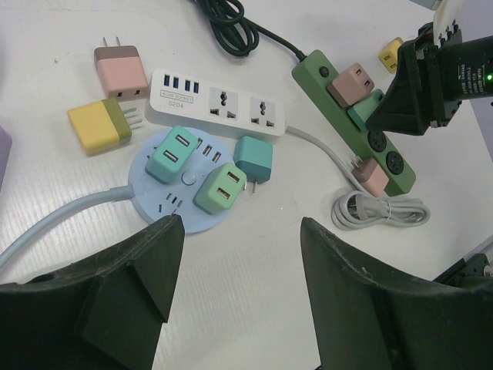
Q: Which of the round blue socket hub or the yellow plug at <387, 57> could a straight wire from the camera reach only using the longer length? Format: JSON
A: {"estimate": "the yellow plug"}
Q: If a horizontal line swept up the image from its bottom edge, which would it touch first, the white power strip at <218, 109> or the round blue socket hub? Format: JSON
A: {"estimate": "the round blue socket hub"}
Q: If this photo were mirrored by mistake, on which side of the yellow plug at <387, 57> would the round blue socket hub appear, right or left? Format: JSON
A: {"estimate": "right"}
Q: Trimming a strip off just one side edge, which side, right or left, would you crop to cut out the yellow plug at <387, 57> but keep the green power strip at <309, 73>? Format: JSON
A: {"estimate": "right"}
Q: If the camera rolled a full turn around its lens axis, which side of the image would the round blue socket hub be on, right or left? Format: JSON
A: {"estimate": "left"}
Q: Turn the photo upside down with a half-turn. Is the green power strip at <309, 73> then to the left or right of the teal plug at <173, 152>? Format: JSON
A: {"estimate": "left"}
